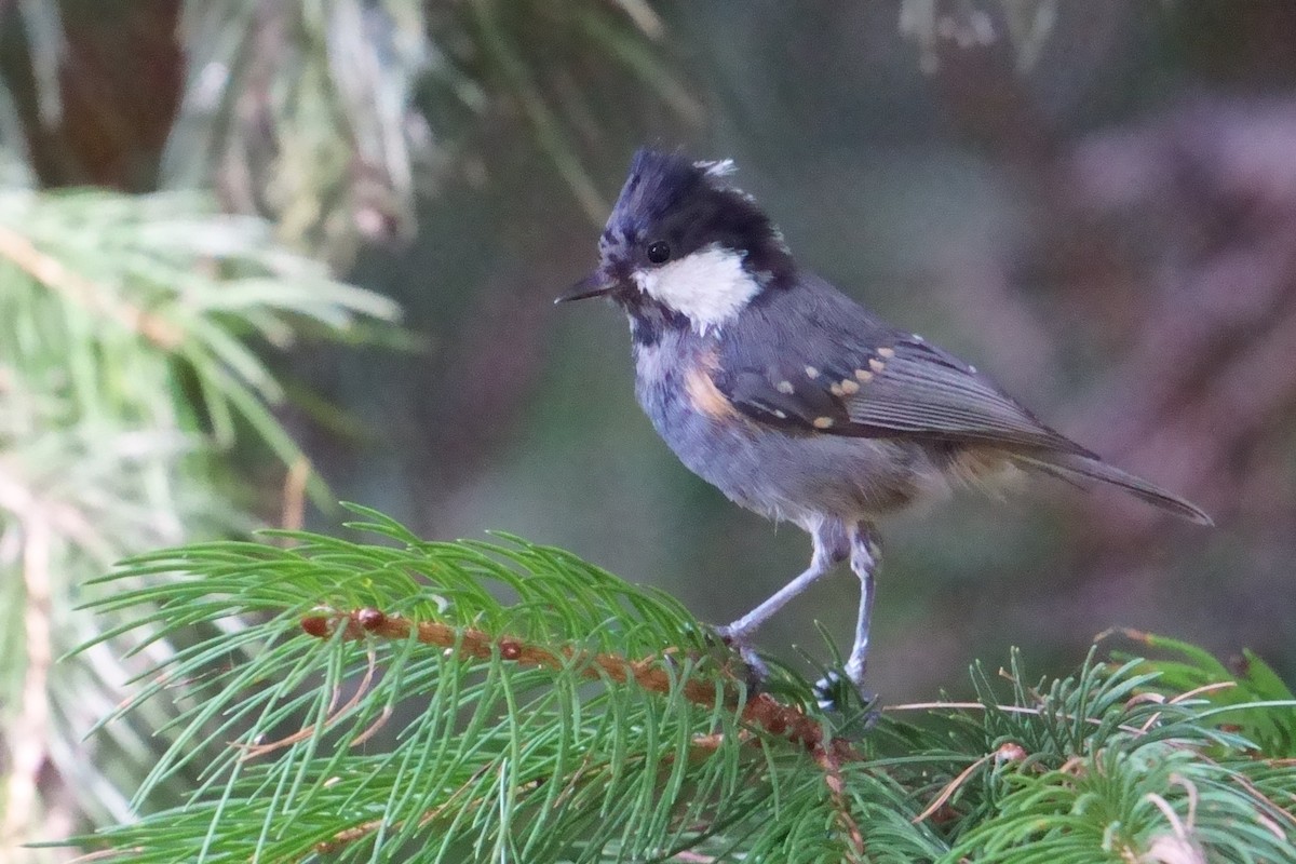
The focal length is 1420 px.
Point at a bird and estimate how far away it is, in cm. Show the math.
Position in the image: (805, 387)
Edge pixels: (603, 231), (1210, 521)
Size in pixels = sqrt((1210 - 603)^2 + (521 - 231)^2) = 673 px
Real size: about 10.3 cm
Depth = focal length * real size / size in pixels = 1420 * 10.3 / 673 = 21.7 cm
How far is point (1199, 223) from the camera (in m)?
0.26
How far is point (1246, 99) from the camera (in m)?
0.25
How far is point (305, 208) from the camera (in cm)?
26.6
